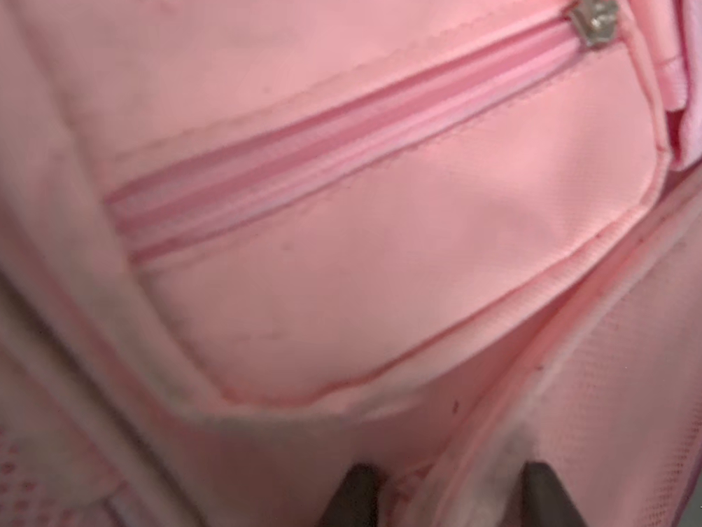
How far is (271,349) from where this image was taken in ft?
0.28

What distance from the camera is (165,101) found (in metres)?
0.07

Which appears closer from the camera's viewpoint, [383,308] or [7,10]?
[7,10]

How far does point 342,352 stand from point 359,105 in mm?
41

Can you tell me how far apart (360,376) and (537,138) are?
58mm

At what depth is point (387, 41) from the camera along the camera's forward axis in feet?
0.25

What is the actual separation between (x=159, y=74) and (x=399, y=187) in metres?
0.04

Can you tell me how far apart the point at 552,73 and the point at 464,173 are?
0.098ft

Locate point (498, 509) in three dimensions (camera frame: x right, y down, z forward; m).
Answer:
(0.029, 0.044, 0.089)

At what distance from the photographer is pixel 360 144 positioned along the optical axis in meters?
0.08

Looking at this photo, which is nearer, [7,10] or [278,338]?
[7,10]

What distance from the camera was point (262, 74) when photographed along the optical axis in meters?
0.07

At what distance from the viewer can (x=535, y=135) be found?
0.303 feet

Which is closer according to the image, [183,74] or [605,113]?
[183,74]

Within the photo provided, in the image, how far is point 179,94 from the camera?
0.07m

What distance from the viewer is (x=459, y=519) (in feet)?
0.28

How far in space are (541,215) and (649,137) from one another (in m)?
0.04

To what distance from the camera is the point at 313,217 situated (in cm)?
7.9

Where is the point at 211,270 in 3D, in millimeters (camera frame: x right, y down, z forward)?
(-20, 1, 78)

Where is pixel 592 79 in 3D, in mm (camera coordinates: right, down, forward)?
(55, -39, 97)
